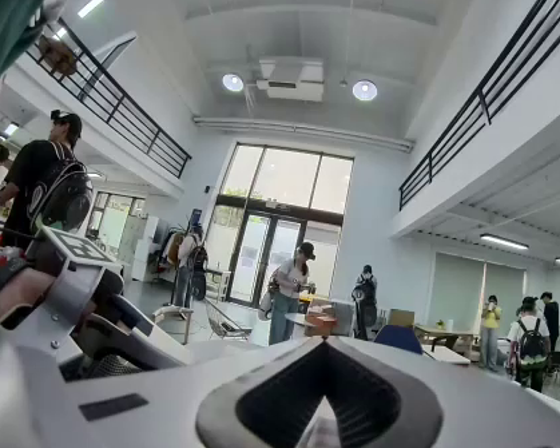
Operator: What's the camera's distance to point 408,130, in cm? Round it. Tell me briefly.
Robot: Seen from the camera, point 408,130 lies at a depth of 383 centimeters.
Operator: depth from camera for point 382,141
Measure in cm. Round it. Tell me briefly.
Robot: The distance between the lens and point 382,141 is 430 centimeters.
Operator: How much distance separates the camera from point 280,321, in cm? Round it. Tell me briefly.
Robot: Point 280,321 sits 206 centimeters from the camera.
Operator: how far away is point 274,280 from the camera in this shot
Measure in cm. Round it. Tell me briefly.
Robot: The z-distance from the camera to point 274,280 is 225 centimeters.
Operator: Which object, point 344,175 or point 211,137, has more distance to the camera? Tell me briefly.
Robot: Given point 344,175 and point 211,137, the farther one from the lens is point 211,137.
Operator: Find the distance between point 249,102 and the camera. Measure in cm. Round it. Tell me briefly.
Robot: Relative to the camera, point 249,102 sits at a depth of 502 centimeters.
